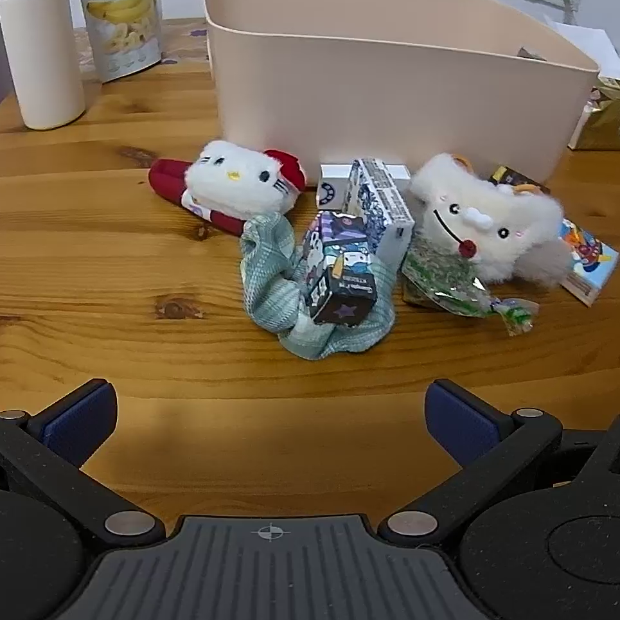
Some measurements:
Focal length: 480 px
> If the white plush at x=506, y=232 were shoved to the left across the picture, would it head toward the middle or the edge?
the middle
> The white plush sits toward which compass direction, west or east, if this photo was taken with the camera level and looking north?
east
